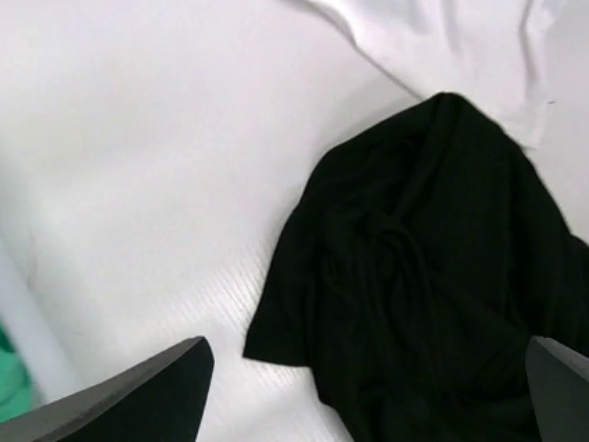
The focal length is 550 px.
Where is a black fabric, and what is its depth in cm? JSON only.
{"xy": [427, 251], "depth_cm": 33.4}
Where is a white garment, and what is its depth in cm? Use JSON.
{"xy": [451, 18], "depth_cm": 39.6}
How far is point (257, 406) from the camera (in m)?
0.339
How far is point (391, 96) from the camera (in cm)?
39.1
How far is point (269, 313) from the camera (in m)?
0.342
